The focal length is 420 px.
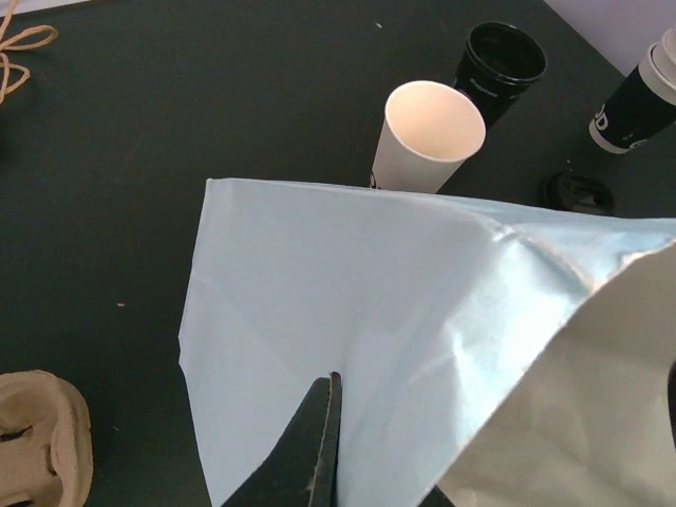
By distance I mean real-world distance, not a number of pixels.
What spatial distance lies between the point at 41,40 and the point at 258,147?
0.265 meters

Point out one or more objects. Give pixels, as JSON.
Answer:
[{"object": "blue paper", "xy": [349, 297]}]

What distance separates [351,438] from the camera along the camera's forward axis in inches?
2.56

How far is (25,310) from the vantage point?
329 mm

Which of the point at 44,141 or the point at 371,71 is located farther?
the point at 371,71

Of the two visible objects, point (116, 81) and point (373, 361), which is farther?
point (116, 81)

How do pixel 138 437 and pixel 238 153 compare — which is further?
pixel 238 153

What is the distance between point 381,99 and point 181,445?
16.47 inches

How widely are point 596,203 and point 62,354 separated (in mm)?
550

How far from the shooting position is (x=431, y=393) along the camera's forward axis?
0.064 m

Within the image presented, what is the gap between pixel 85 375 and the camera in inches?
12.48

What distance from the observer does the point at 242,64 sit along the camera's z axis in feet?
1.583

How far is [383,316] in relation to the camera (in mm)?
91

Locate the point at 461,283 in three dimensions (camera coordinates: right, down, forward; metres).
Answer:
(0.021, 0.005, 0.070)

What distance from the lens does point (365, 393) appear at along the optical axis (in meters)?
0.079

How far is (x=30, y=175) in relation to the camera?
1.237ft

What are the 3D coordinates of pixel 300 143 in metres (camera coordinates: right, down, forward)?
(-0.042, -0.122, 0.449)

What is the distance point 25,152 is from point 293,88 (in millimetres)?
277
